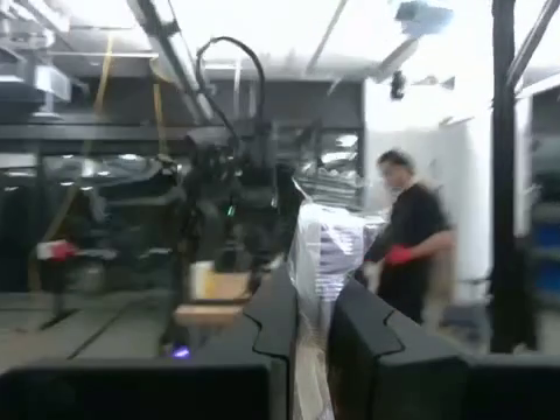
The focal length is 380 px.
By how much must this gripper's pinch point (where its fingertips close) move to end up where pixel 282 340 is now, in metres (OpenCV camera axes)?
(-0.008, 0.002, -0.047)

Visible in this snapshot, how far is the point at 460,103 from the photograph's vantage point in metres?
4.53

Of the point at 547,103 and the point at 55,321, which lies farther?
the point at 547,103

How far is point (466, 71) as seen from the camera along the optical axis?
443.5cm

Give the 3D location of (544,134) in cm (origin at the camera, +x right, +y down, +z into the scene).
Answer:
(328.6, -93.4, 472.3)

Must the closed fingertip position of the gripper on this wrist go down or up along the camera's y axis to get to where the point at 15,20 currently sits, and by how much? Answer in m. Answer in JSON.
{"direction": "up", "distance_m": 1.644}

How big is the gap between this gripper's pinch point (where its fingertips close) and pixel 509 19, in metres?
0.87

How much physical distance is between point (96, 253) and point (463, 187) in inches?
179.52

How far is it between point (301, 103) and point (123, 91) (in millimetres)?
2331

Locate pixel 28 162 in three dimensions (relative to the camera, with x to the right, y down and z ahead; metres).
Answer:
(-3.140, -0.588, 4.626)

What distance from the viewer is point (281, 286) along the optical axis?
3.53 inches

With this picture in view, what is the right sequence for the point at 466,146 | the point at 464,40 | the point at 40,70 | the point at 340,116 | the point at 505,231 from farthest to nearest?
the point at 340,116 → the point at 466,146 → the point at 40,70 → the point at 464,40 → the point at 505,231

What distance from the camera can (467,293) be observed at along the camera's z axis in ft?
9.63

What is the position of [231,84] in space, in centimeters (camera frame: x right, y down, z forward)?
(-64.3, -165.9, 500.5)

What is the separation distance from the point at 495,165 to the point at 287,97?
4693 mm

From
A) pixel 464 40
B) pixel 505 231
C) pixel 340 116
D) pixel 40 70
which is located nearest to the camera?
pixel 505 231

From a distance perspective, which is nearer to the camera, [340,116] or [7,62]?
[7,62]

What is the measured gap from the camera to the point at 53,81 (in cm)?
431.0

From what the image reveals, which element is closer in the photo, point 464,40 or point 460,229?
point 464,40

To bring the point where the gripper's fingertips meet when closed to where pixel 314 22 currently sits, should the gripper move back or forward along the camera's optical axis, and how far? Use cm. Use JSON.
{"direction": "forward", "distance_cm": 357.7}

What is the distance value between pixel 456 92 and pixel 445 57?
439mm

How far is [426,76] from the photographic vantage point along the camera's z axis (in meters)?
4.77

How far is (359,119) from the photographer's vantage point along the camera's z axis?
5.21m

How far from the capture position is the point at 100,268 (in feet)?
15.91

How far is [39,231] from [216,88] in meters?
2.90

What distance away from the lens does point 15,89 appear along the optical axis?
4.24m

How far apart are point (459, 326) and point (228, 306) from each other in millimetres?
1780
